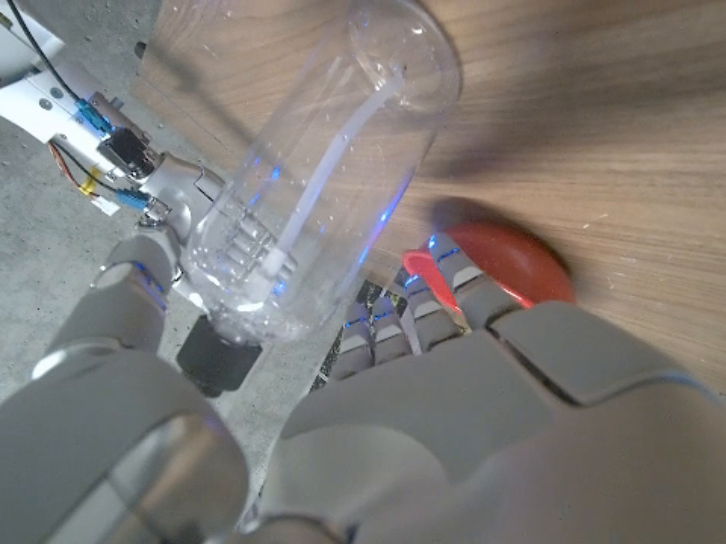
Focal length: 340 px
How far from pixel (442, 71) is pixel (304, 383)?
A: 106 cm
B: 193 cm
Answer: A: 106 cm
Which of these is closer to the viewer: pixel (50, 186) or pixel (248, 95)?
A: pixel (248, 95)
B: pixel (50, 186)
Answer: A: pixel (248, 95)
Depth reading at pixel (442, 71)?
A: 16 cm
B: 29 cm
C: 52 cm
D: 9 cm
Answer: A: 16 cm
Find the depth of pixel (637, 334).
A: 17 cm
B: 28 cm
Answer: B: 28 cm
